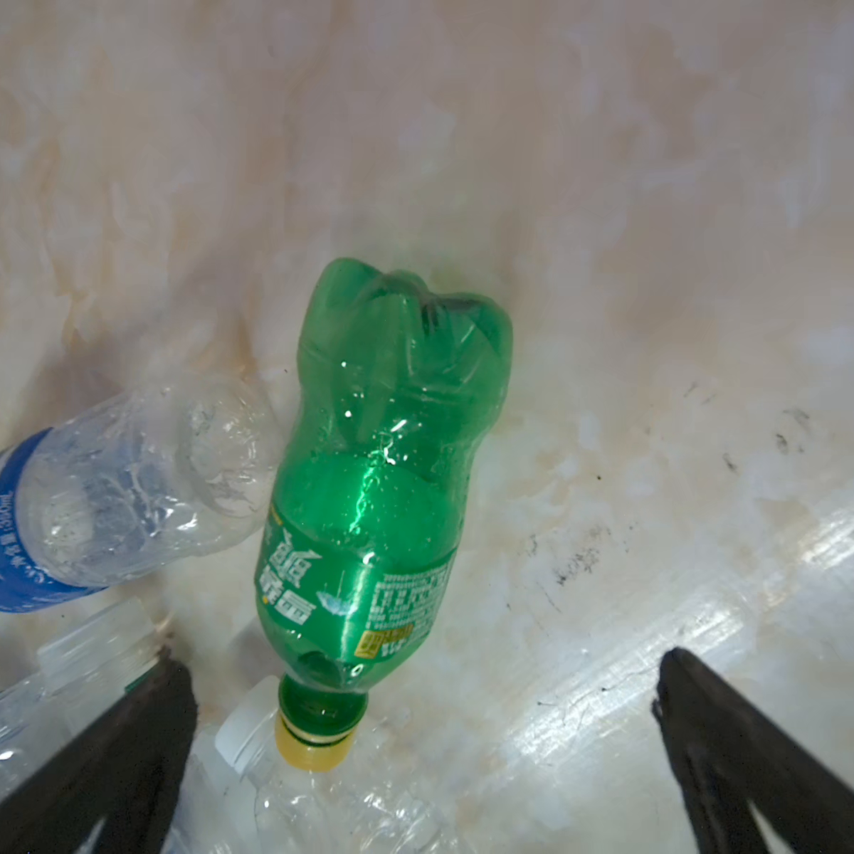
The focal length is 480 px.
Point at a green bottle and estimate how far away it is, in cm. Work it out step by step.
Location: (382, 488)
Endpoints: (272, 501), (457, 544)
Size in pixels = √((457 - 272)² + (544 - 501)²) = 190 px
Actual size ≈ 5.7 cm
Depth = focal length × actual size / size in pixels = 480 × 5.7 / 190 = 14.4 cm
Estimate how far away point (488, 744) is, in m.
0.190
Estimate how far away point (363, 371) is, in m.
0.131
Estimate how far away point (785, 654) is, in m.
0.153
